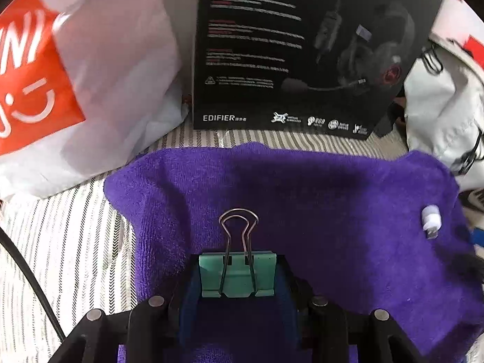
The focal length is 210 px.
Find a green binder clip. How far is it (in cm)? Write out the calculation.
Location: (232, 274)
Endpoints: (211, 252), (273, 252)
Size in the image = 273 - 211 = 62 px
Real size: about 3.4 cm
Depth = focal length * real size / size in the image = 210 * 3.4 / 62 = 11.5 cm
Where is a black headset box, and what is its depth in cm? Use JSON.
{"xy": [310, 49], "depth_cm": 12.3}
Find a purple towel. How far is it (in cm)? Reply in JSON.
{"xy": [343, 218], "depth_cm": 15.6}
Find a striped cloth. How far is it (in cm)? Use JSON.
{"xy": [75, 243], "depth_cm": 12.5}
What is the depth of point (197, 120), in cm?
17.8
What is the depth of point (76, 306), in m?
0.104
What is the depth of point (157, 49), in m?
0.099
